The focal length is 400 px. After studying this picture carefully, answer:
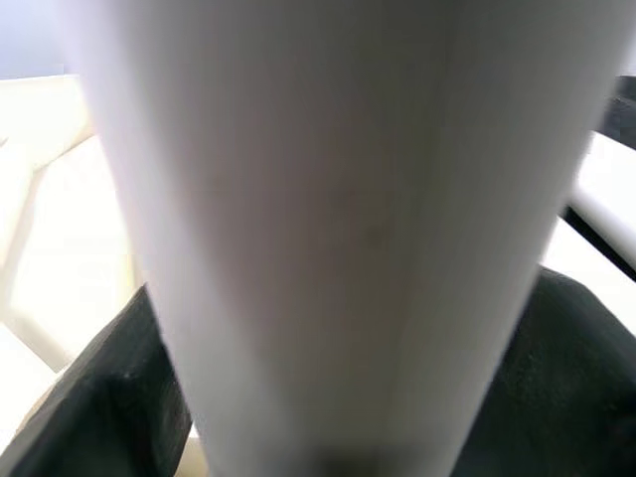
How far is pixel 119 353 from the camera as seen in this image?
0.059 metres

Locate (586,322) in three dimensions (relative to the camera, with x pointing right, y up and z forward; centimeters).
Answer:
(4.0, -1.3, 5.9)

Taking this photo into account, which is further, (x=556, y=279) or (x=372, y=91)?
(x=556, y=279)

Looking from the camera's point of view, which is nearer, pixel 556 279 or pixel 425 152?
pixel 425 152

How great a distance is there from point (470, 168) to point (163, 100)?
3.4cm

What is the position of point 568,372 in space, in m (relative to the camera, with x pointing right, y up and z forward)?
(0.037, -0.021, 0.059)

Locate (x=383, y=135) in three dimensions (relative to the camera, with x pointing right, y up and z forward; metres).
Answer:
(0.007, 0.010, 0.043)

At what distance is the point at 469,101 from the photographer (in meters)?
0.041

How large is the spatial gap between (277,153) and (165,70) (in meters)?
0.014

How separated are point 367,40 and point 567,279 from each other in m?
0.051

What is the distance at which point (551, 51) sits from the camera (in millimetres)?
40

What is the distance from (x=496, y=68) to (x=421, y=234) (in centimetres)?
1.9

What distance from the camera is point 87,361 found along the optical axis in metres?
0.059

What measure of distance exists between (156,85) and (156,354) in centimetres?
3.9

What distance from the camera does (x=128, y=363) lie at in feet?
0.190

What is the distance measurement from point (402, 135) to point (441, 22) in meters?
0.011

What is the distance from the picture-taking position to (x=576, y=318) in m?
0.060

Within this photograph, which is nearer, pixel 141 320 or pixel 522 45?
pixel 522 45

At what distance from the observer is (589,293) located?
0.063m

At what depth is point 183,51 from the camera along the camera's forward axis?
0.133ft

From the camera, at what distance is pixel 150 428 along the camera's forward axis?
0.200 ft
